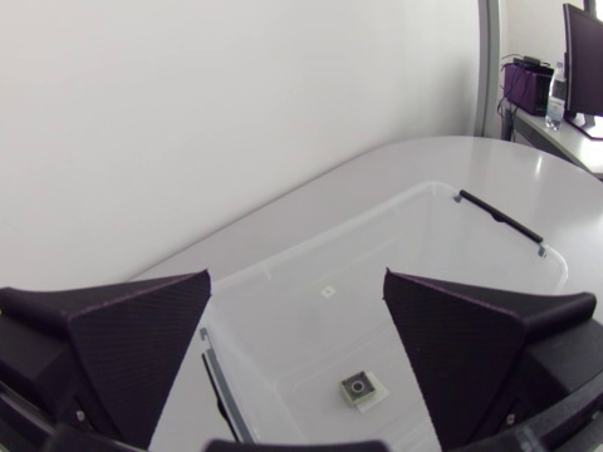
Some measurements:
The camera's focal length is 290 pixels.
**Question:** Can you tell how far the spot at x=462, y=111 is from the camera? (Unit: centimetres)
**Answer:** ~109.3 cm

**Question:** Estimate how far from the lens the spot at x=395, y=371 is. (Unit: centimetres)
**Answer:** ~30.3 cm

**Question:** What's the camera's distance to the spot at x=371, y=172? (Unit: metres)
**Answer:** ~0.669 m

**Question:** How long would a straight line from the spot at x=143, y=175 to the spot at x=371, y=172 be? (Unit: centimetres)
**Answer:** ~50.4 cm

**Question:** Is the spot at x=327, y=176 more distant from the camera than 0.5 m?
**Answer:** yes

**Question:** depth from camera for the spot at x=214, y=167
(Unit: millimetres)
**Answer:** ~521 mm

